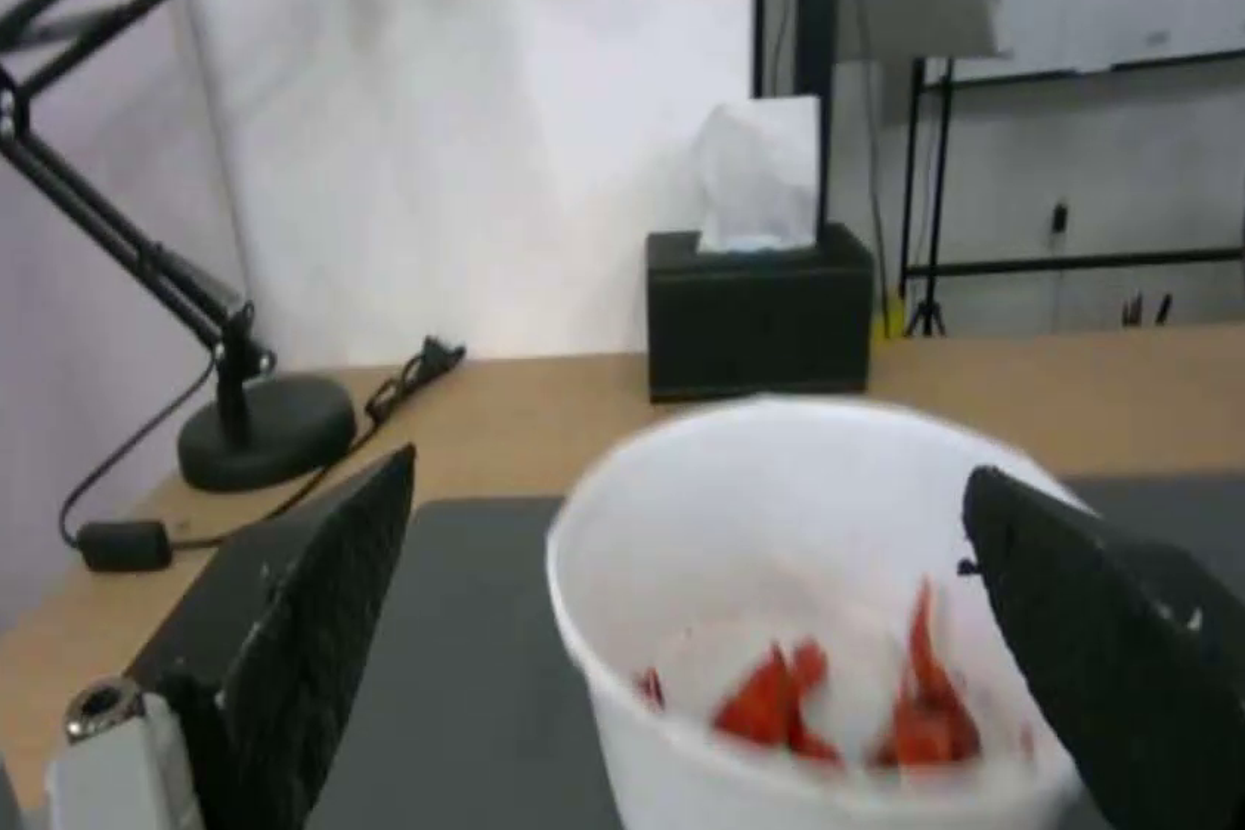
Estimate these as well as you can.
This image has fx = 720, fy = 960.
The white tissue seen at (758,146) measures 11 cm across.
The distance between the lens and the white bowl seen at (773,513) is 39 cm.
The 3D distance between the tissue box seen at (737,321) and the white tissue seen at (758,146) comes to 12 cm.
